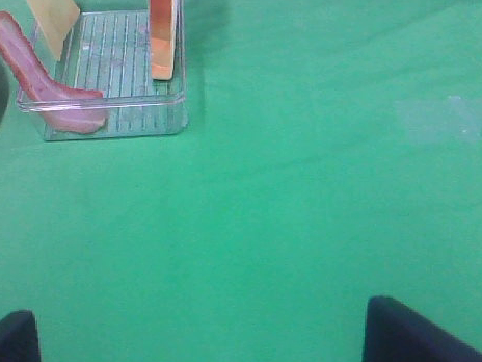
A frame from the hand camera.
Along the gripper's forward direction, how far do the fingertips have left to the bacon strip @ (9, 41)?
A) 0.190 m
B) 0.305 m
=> B
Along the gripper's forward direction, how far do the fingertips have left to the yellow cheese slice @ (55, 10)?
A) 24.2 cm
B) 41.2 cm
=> B
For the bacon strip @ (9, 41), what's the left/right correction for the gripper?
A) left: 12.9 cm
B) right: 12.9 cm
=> A
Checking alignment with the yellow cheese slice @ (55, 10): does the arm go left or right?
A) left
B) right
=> A
